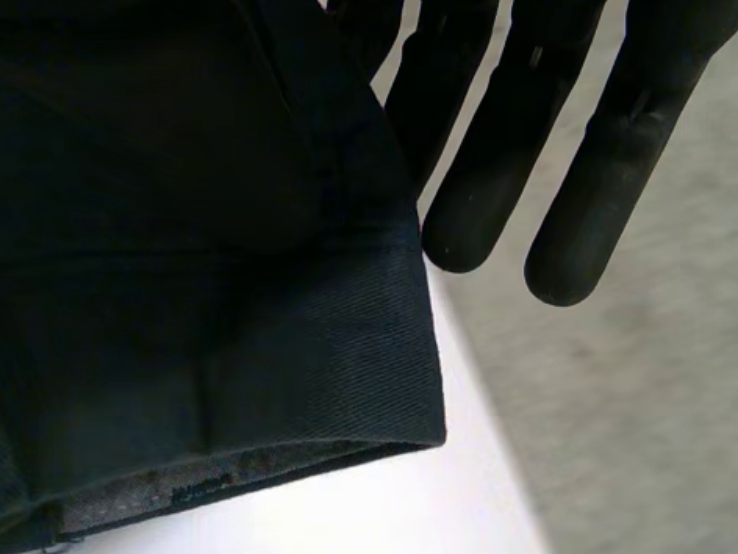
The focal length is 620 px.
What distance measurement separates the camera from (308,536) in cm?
31.0

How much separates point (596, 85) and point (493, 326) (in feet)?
0.795

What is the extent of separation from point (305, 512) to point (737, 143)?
1.486 feet

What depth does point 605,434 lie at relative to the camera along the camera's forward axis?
57.5 cm

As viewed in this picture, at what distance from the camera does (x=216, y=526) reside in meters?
0.264

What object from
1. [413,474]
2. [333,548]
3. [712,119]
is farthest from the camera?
[712,119]

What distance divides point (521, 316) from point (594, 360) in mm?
79

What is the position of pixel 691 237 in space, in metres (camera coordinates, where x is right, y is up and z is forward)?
(0.279, 0.035, 0.528)

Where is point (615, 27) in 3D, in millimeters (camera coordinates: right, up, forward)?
(215, 218, 536)

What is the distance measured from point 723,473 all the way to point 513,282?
0.818 feet

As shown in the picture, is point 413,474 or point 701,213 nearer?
point 413,474

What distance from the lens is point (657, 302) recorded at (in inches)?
21.47

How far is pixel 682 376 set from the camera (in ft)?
1.779

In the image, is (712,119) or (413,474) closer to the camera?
(413,474)

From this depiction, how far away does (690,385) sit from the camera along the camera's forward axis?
1.772 ft

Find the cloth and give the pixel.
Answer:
[116,227]

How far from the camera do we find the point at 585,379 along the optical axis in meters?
0.579

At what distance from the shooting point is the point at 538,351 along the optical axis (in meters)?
0.595
